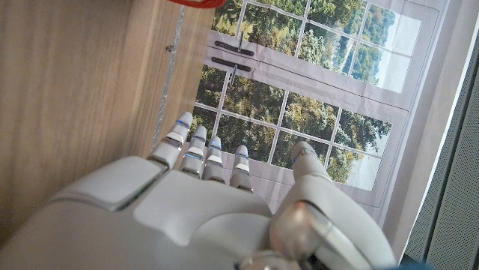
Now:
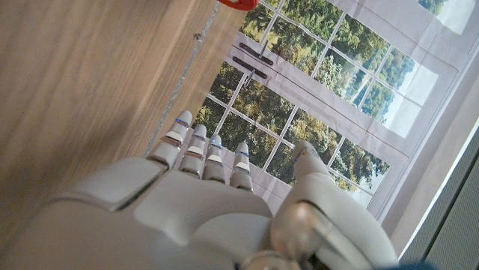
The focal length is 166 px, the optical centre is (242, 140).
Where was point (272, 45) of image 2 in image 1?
[249, 35]
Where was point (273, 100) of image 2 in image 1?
[262, 90]
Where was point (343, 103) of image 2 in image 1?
[333, 75]
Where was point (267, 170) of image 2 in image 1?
[272, 162]
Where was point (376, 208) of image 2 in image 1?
[387, 170]
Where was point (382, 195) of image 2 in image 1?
[389, 155]
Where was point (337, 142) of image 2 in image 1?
[335, 115]
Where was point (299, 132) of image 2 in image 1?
[296, 116]
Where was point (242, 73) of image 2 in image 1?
[224, 72]
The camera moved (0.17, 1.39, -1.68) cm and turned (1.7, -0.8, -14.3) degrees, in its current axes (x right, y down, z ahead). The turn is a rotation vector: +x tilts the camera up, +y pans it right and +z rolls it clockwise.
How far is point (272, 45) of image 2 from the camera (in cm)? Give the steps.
Match in image 1: (249, 35)
Lens distortion: small, but non-square pixels can throw off triangulation
Depth ~ 55.1 cm
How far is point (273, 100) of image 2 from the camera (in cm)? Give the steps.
Match in image 1: (262, 90)
Lens distortion: small
Corrected for the turn = (262, 90) rotated by (-1.7, 0.8, 14.3) degrees = (275, 102)
Parallax in x = 275 - 273 = 2 px, too small to triangulate
Depth ~ 55.8 cm
